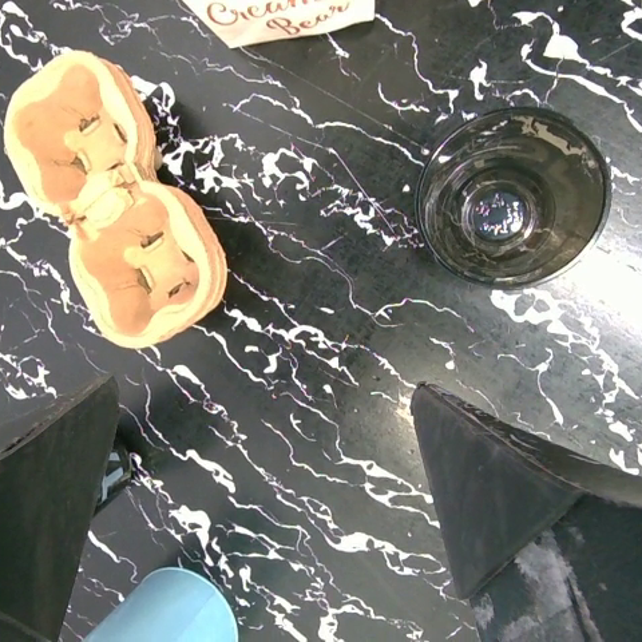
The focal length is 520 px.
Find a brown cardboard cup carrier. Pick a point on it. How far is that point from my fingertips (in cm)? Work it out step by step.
Where the fingertips would meet: pixel (264, 393), depth ≈ 14.9 cm
Brown cardboard cup carrier: pixel (149, 268), depth ≈ 41.1 cm
Ahead = object depth − fingertip depth = 41.1 − 14.9 = 26.2 cm
Right of the fingertips ≈ -9.4 cm
Down from the fingertips ≈ -6.5 cm
Straight-line distance = √(ahead² + right² + down²) = √(26.2² + (-9.4)² + (-6.5)²) = 28.6 cm
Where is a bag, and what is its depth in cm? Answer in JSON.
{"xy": [244, 23], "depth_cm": 35.0}
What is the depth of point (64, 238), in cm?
47.1
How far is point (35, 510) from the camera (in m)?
0.099
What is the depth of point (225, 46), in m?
0.397
